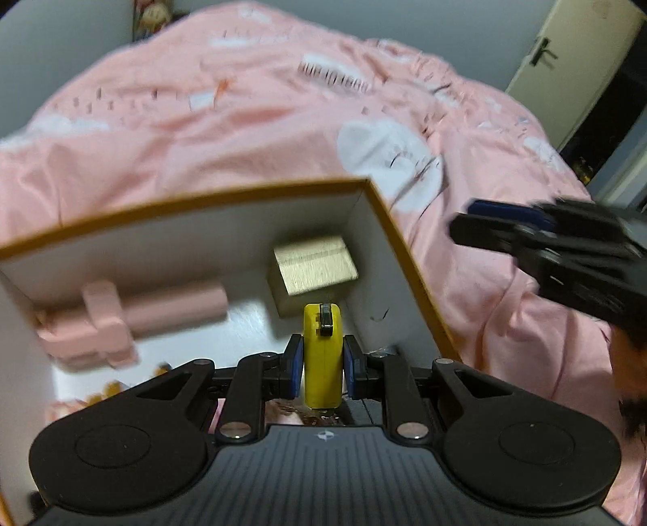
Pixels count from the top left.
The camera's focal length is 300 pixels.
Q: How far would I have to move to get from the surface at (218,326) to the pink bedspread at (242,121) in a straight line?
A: Approx. 25.7 centimeters.
